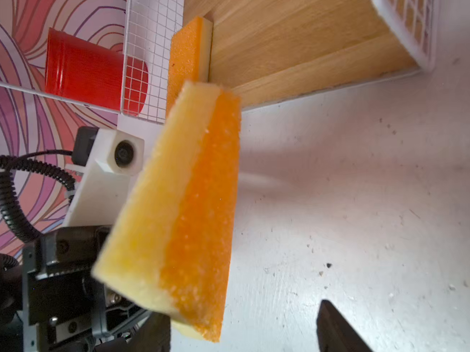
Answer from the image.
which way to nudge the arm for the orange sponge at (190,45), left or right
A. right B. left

B

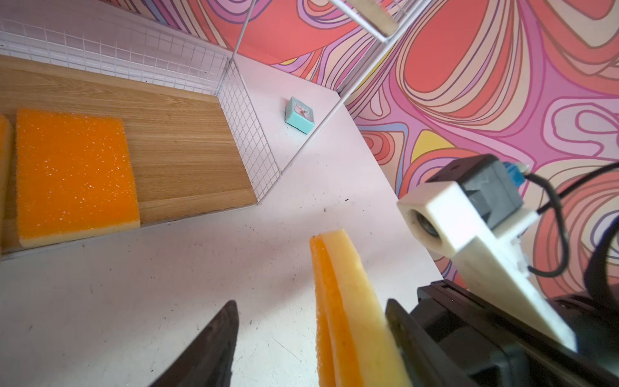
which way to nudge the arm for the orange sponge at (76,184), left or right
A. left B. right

A

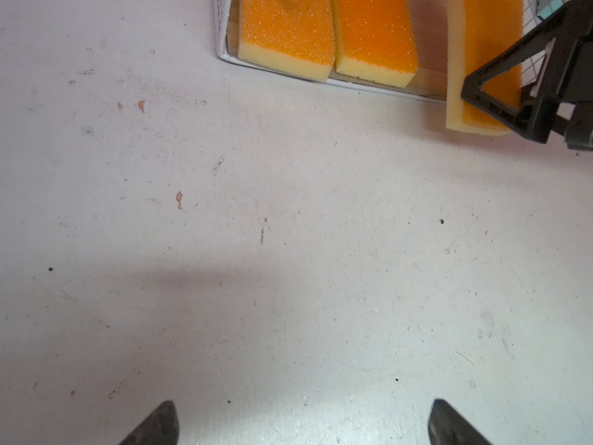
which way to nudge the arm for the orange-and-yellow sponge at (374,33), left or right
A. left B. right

B

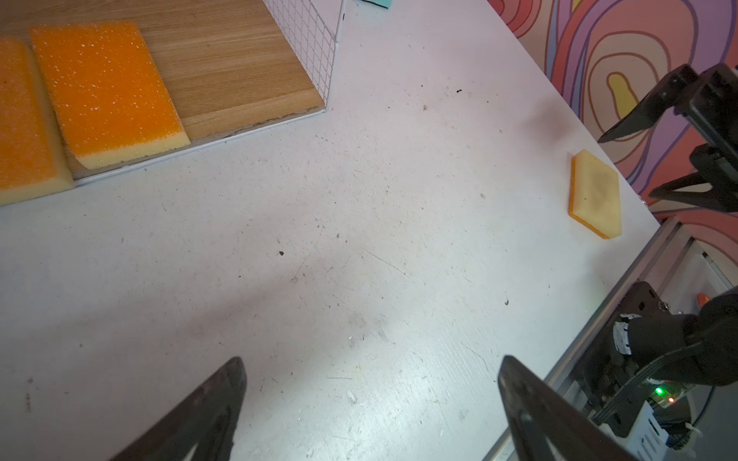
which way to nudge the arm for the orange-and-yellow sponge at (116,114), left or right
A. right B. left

B

